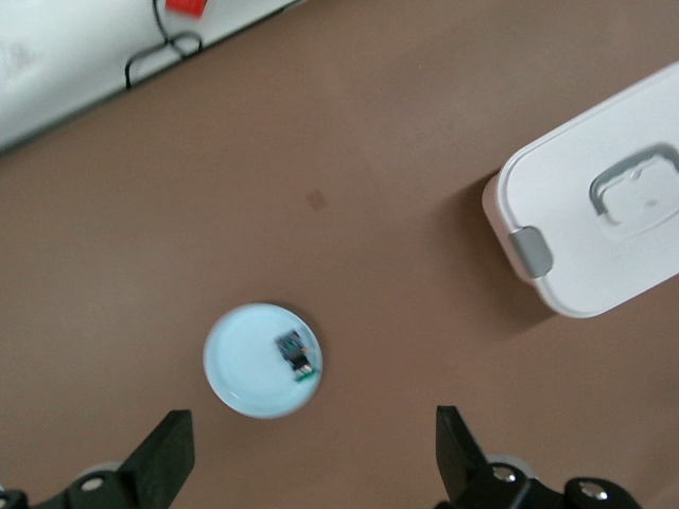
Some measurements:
What's the depth of the white lidded box at (594,211) in this frame in metres? Tell me briefly. -> Roughly 0.51 m from the viewpoint.
What's the z-distance of the light blue plate at (249,361) from the camera in metres? Answer in a sentence. -> It's 0.67 m away.
In this picture, how far from the camera is the spot at pixel (368,199) in metres? Tell me briefly. -> Looks like 0.66 m.
